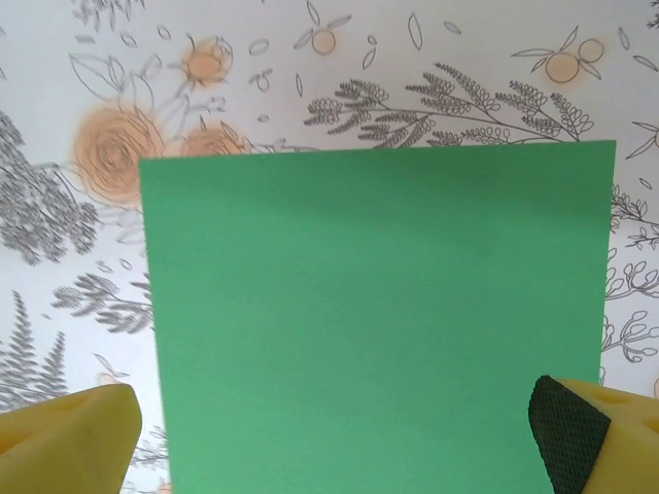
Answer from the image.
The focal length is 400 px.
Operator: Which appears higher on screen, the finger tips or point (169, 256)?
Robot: point (169, 256)
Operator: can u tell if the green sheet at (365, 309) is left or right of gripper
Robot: right
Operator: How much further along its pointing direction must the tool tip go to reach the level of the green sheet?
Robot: about 7.2 cm
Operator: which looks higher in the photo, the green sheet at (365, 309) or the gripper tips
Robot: the green sheet at (365, 309)
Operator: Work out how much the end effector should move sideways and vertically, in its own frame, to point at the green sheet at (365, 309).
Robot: right 1.3 cm / down 2.3 cm
